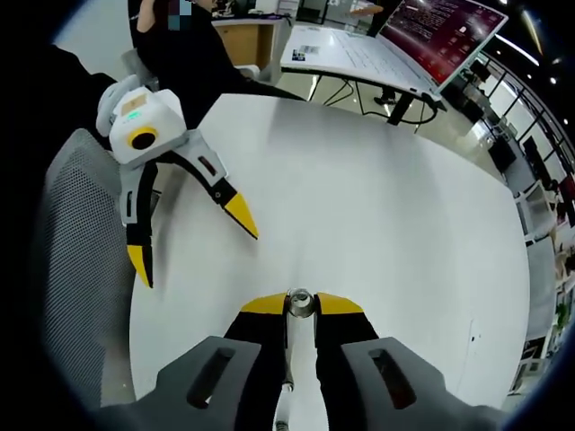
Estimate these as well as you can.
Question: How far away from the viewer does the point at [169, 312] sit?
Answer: 17.0 centimetres.

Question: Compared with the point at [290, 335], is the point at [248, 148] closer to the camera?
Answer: No.

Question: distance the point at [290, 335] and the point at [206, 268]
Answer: 12.6 centimetres.

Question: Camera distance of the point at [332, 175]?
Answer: 28.5 centimetres.

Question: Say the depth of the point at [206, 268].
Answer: 20.3 centimetres.

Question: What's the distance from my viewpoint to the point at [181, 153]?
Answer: 15.8 centimetres.

